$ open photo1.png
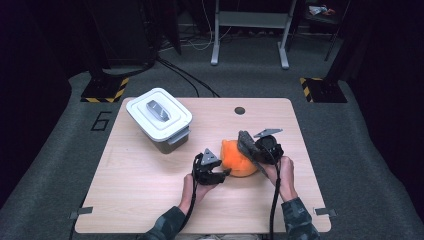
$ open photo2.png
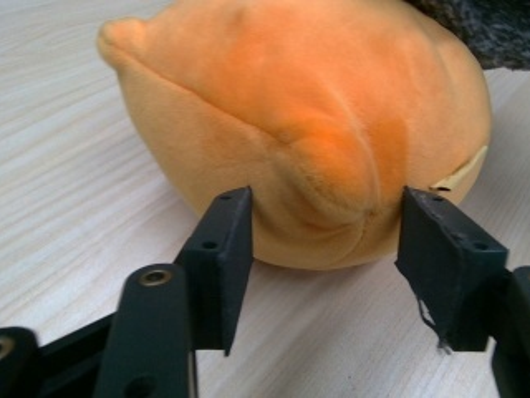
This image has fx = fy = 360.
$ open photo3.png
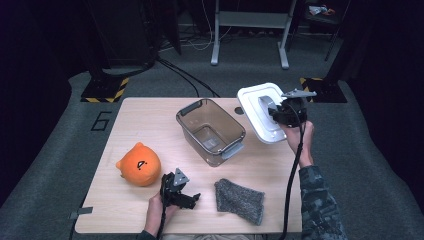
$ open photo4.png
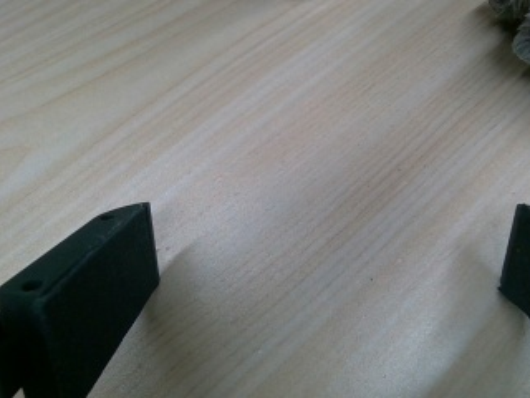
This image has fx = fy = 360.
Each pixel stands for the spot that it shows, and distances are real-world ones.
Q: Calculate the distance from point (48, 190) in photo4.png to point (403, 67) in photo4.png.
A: About 5 in.
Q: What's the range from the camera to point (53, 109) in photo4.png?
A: About 5 in.
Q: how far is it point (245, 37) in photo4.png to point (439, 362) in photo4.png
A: About 5 in.
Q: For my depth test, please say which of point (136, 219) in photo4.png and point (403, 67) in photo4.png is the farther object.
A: Point (403, 67) in photo4.png.
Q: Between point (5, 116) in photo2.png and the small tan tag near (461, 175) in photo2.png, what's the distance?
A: About 9 in.
